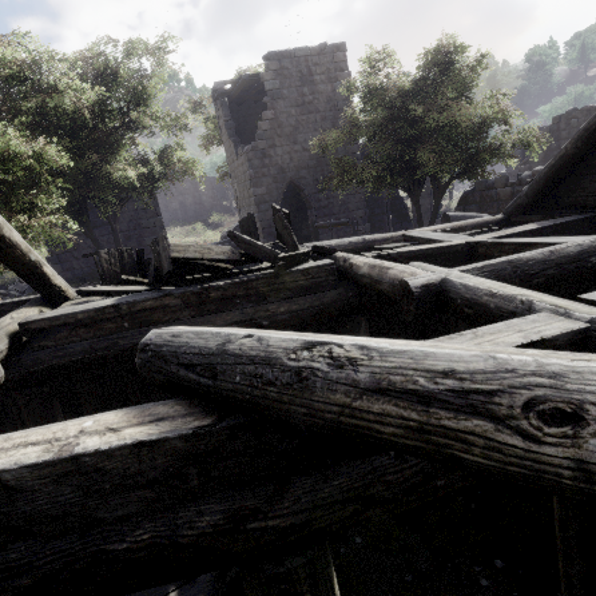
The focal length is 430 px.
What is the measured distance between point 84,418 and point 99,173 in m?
13.4

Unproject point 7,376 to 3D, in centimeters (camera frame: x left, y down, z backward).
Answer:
(377, 102, -542)

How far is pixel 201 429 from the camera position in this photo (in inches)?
80.4

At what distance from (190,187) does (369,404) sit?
56645mm

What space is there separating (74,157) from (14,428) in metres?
7.92

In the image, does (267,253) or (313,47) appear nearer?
(267,253)

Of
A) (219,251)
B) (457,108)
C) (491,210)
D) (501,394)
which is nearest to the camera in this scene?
(501,394)

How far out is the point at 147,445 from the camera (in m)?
2.01

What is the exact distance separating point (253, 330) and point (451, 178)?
1664cm

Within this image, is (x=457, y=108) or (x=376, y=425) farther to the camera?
(x=457, y=108)

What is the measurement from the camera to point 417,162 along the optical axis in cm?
1622

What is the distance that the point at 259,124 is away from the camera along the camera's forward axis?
21.6 meters

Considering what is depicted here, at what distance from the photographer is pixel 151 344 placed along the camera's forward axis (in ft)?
8.61

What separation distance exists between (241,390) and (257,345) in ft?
0.76

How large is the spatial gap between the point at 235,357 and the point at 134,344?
415 centimetres

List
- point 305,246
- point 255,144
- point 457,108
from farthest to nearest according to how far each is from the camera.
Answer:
point 255,144 → point 457,108 → point 305,246

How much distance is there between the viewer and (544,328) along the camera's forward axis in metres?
2.65

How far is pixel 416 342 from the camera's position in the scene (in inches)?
64.2

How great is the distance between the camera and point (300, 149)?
22422 millimetres

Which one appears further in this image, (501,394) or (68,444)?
(68,444)

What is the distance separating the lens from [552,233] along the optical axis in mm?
7112

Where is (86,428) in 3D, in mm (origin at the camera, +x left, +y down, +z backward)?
(1107, 681, -2164)

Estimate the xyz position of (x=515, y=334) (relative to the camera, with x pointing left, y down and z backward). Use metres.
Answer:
(-1.32, 0.23, -2.61)
